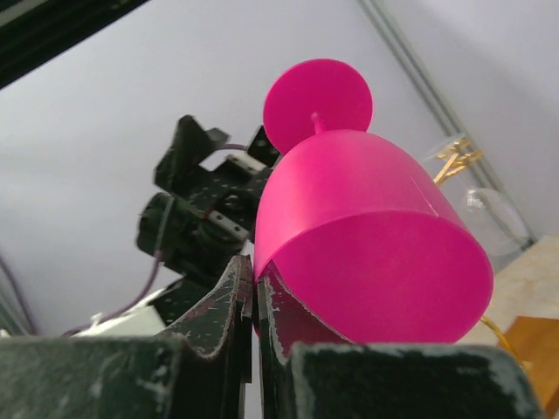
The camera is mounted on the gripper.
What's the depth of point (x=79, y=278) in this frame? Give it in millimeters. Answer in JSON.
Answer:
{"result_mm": 771}
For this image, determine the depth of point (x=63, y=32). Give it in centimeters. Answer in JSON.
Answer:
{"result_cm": 229.1}
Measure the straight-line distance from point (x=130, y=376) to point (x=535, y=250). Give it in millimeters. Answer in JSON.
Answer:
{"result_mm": 984}
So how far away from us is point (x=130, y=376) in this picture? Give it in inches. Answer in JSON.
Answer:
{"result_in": 1.2}
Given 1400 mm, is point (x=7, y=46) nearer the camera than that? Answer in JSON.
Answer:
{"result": false}
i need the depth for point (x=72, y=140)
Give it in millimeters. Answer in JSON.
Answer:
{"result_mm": 775}
